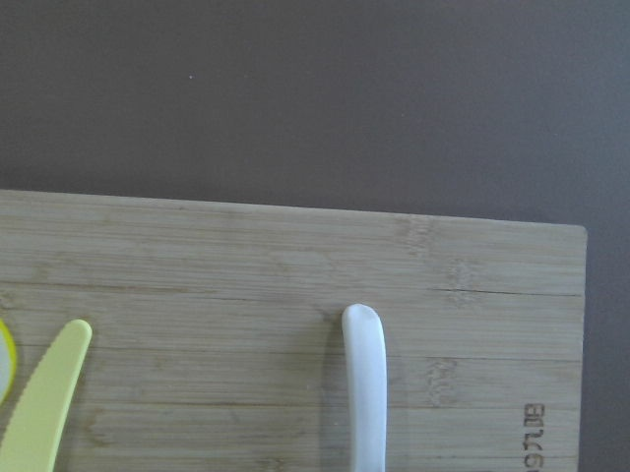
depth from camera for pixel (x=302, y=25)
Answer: about 8.6 in
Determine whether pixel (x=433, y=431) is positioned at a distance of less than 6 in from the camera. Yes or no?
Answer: no
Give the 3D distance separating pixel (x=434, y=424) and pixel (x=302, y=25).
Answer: about 7.7 in
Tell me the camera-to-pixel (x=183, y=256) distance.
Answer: about 7.7 in
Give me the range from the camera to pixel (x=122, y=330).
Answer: about 7.5 in
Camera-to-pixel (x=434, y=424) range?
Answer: about 8.1 in
